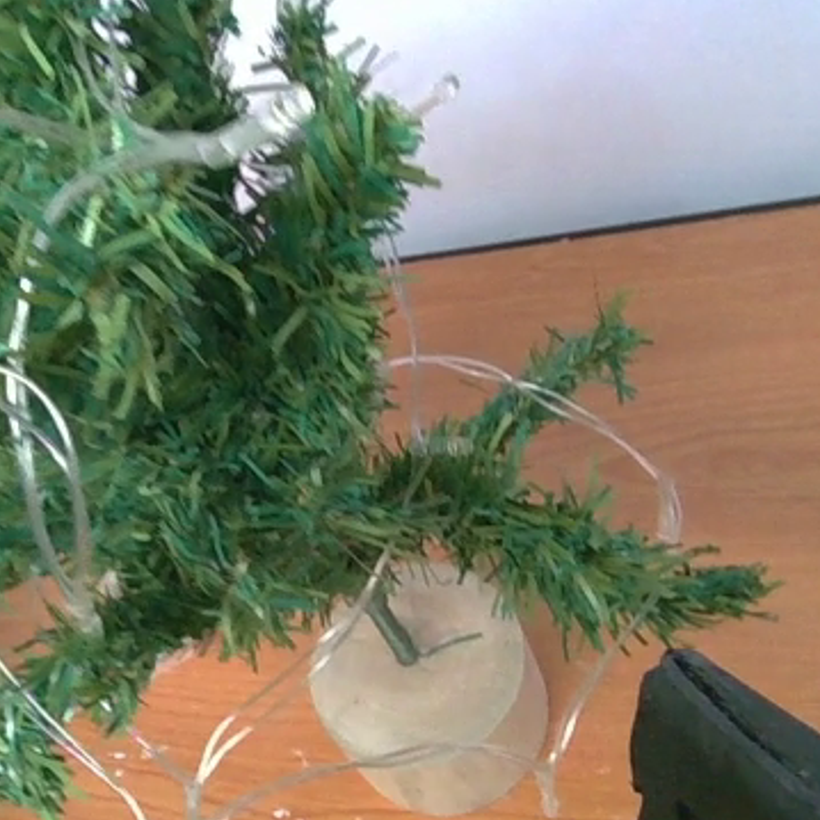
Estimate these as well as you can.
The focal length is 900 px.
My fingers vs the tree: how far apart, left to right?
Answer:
Left 3.4 cm.
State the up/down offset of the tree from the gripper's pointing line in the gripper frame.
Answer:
Up 3.4 cm.
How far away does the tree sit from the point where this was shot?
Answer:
15.3 cm.
